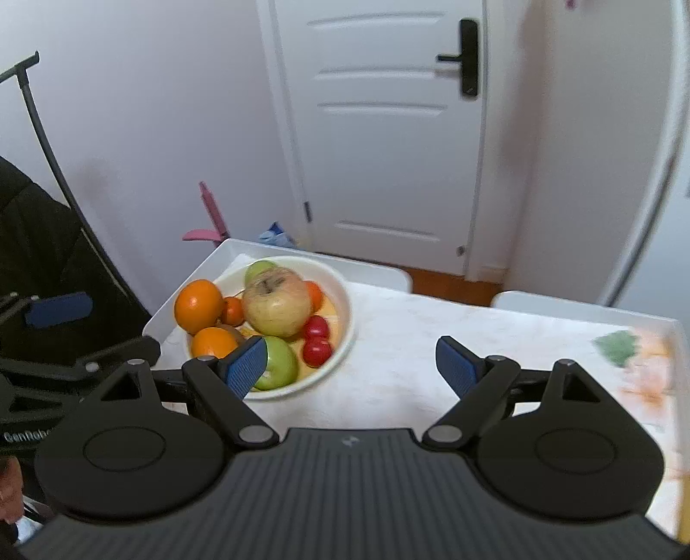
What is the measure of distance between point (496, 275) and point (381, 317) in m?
1.189

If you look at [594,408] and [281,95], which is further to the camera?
[281,95]

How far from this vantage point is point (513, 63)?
78.4 centimetres

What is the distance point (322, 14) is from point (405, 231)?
97.8cm

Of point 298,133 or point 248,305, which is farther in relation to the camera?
point 298,133

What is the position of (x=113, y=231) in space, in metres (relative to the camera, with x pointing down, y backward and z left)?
(-0.095, -0.668, 0.611)

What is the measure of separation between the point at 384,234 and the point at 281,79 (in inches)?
32.34

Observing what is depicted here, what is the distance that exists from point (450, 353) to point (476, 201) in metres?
1.196

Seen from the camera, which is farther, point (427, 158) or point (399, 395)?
point (427, 158)

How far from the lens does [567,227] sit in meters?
0.571

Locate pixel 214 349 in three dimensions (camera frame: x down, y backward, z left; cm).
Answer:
(7.0, -25.4, 11.6)

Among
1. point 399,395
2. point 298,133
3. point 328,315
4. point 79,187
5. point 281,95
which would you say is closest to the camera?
point 399,395

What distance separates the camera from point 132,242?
73.6cm

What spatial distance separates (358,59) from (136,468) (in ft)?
3.998

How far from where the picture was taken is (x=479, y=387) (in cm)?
7.6

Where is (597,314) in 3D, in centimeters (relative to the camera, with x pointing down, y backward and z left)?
(5.6, -29.8, -29.7)

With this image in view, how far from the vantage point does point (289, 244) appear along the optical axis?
1074mm

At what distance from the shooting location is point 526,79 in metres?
0.800

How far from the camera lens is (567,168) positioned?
0.576m

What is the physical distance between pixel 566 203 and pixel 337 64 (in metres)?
0.905

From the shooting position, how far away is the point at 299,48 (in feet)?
3.294

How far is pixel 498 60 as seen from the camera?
0.797 meters

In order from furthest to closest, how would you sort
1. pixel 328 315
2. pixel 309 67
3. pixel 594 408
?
pixel 309 67, pixel 328 315, pixel 594 408
